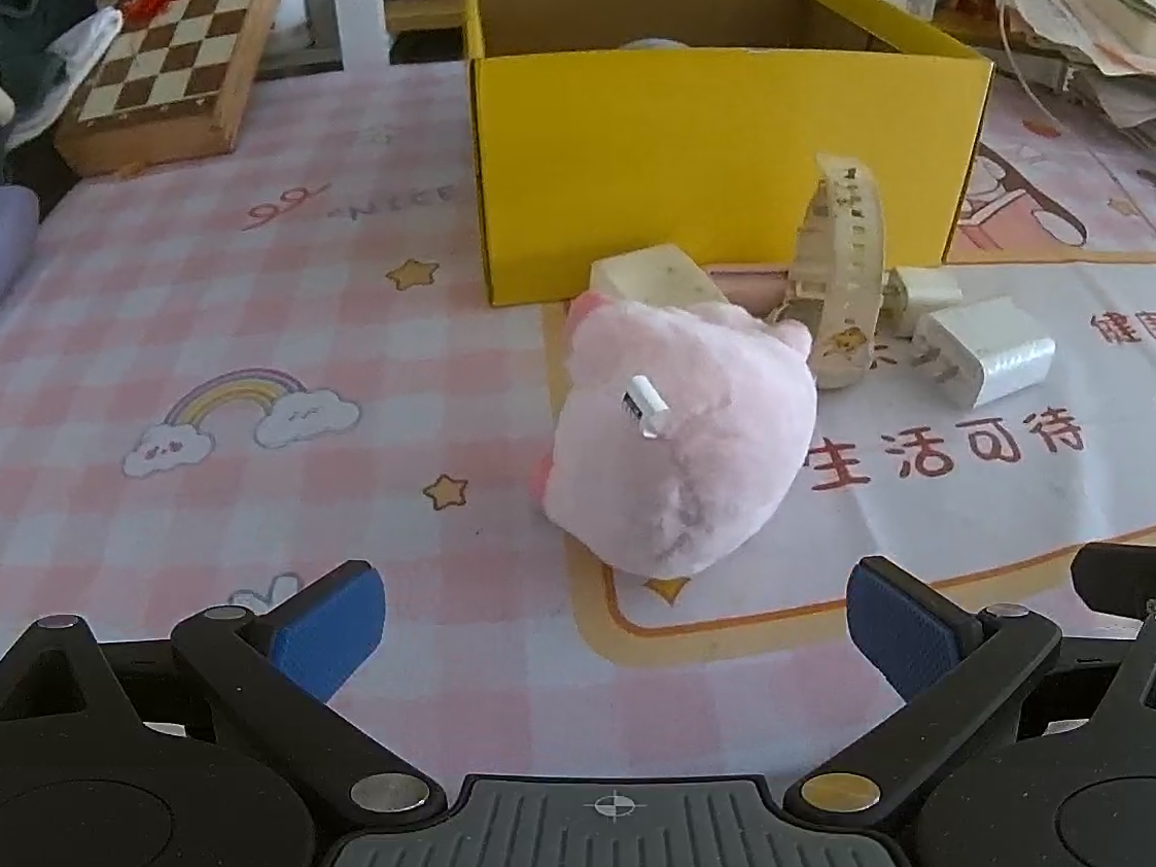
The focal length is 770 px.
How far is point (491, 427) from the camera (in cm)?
28.8
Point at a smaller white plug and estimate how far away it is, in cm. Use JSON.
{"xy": [924, 288], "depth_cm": 32.1}
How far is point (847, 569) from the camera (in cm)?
24.2
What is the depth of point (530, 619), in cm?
22.7
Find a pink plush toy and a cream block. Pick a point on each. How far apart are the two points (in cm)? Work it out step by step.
Pink plush toy: at (676, 432), depth ~ 19.4 cm
Cream block: at (658, 280), depth ~ 31.2 cm
Offset in the image plane ~ 5.4 cm
Depth offset = 31.2 - 19.4 = 11.8 cm
Distance = sqrt(offset in the image plane**2 + depth offset**2) = sqrt(5.4**2 + 11.8**2) = 13.0 cm
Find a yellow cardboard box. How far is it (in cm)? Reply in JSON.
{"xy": [717, 154], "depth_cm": 31.2}
